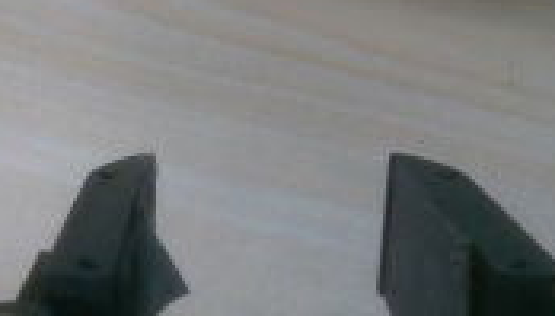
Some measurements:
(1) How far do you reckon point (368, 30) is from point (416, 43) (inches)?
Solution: 0.5 in
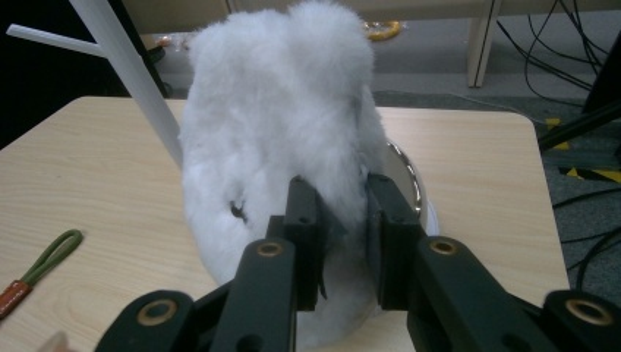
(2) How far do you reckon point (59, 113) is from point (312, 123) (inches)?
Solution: 28.2 in
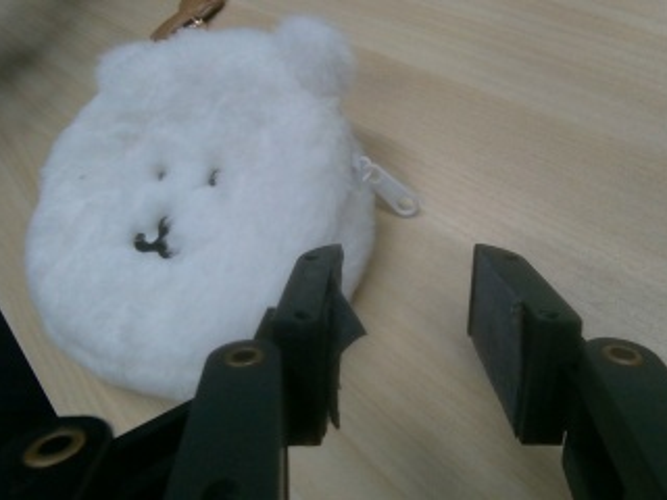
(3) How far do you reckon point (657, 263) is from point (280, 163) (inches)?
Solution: 4.4 in
